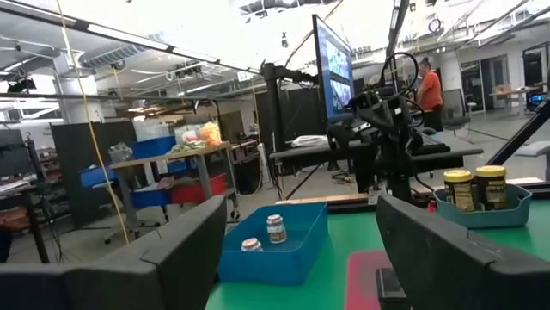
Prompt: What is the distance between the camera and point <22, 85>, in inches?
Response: Looks like 173.3 inches.

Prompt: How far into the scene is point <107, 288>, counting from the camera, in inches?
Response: Its depth is about 1.7 inches.

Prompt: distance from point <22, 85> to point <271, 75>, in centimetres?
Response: Estimated: 520.6 centimetres.

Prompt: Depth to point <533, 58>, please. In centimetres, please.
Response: Close to 427.2 centimetres.

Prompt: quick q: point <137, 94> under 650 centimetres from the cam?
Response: Yep

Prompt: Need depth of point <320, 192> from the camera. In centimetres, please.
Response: Looks like 366.1 centimetres.

